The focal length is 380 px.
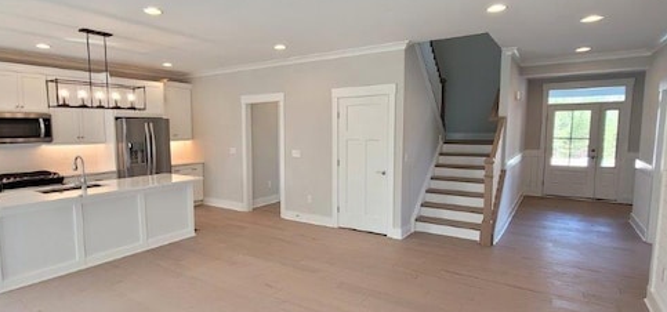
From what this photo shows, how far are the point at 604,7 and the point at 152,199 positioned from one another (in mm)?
5102

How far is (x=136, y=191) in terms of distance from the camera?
13.9ft

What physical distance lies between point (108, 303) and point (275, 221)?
10.1ft

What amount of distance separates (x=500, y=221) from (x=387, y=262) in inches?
85.7

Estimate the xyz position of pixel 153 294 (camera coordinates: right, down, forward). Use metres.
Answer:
(-1.64, 1.26, 3.26)

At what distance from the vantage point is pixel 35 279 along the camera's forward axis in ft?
11.0

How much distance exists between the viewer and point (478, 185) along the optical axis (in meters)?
5.84

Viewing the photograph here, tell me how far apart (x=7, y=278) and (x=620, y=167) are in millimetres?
9761

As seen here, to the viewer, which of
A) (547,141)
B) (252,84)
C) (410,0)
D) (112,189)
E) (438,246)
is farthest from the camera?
(547,141)

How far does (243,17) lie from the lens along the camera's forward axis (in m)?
3.61

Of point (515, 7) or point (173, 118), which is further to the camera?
point (173, 118)

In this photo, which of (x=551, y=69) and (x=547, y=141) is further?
(x=547, y=141)

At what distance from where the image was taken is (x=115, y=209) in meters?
4.08

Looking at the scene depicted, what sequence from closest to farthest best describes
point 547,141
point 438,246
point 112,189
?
point 112,189 → point 438,246 → point 547,141

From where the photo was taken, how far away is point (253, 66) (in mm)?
6188

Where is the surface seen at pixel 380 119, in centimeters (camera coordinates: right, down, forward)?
(60, -49, 522)

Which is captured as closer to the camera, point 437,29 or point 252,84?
point 437,29

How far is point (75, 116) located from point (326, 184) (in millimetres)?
3925

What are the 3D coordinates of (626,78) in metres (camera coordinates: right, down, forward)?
(5.36, -1.43, 7.71)

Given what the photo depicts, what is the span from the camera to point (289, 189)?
6.11 metres

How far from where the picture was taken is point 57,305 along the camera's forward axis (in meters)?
2.95

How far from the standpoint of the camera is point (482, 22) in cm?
409

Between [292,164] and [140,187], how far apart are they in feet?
8.01
